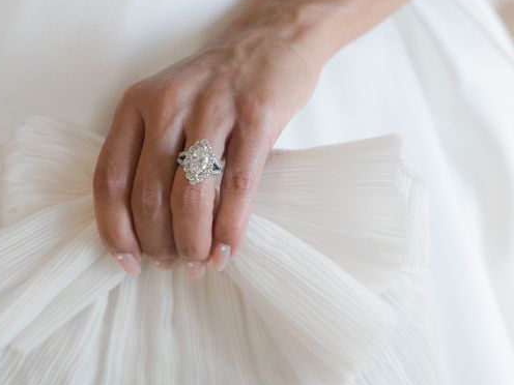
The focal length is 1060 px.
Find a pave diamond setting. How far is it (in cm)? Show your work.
Pixel: (199, 161)
Edge pixels: (194, 143), (203, 178)
Size in the image = √((203 - 194)² + (178 - 143)²) = 36 px
Actual size ≈ 1.7 cm
Depth = focal length × actual size / size in the image = 1060 × 1.7 / 36 = 50.1 cm
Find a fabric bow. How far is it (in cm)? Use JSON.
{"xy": [274, 269], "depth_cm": 49.4}
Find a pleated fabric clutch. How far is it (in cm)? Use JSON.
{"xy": [179, 335], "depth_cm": 51.1}
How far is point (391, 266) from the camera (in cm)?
50.5
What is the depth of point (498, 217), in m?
0.671
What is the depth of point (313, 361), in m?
0.486
